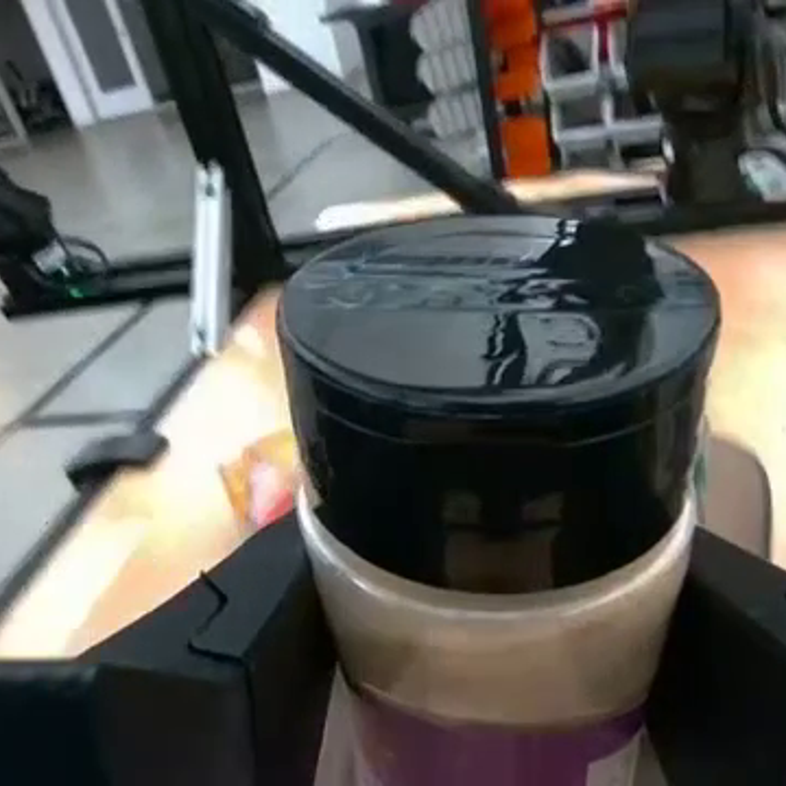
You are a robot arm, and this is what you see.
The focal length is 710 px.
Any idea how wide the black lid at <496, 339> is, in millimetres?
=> 39mm
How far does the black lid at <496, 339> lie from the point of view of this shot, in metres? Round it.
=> 0.07m
